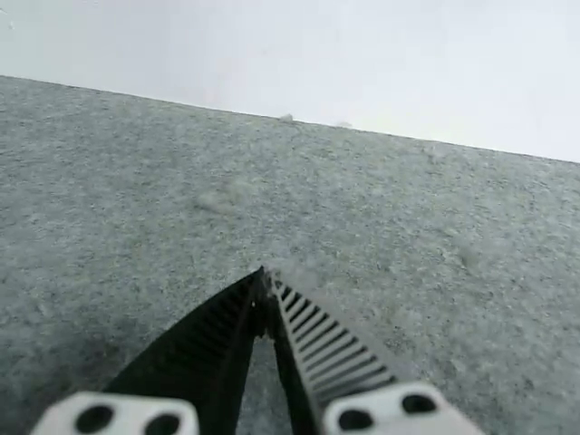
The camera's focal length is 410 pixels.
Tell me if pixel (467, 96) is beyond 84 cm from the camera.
No
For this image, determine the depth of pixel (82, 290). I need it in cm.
The camera is 25 cm from pixel (82, 290).
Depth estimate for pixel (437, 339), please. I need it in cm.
Roughly 25 cm.
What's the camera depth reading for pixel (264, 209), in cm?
Around 33 cm.
